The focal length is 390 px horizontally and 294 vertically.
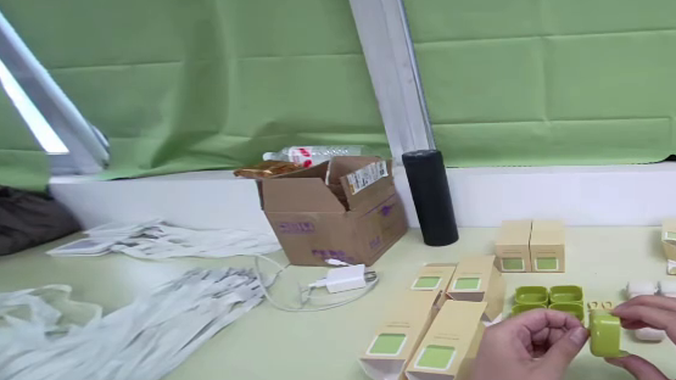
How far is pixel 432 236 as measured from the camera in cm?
71.5

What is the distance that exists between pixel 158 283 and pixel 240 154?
15.98 inches

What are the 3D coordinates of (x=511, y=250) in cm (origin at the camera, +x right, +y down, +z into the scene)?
(23.4, 11.7, 52.7)

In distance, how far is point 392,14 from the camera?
698mm

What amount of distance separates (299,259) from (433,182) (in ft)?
0.936

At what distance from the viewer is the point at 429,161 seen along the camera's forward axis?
2.135 feet

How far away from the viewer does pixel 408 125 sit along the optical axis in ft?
2.564

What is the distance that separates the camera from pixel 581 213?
0.651 m

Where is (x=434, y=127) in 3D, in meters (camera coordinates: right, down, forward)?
(0.180, -0.169, 0.799)

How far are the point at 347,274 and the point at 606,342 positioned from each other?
1.424 feet

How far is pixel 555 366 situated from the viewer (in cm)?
24.2

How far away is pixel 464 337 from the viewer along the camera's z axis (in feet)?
1.242

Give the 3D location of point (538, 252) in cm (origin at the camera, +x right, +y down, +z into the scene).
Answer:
(26.9, 12.0, 50.9)

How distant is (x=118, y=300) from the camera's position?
30.70 inches

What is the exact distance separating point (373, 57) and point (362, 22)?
0.071 meters

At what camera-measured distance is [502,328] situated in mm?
276

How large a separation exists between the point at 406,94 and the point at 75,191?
0.849 metres
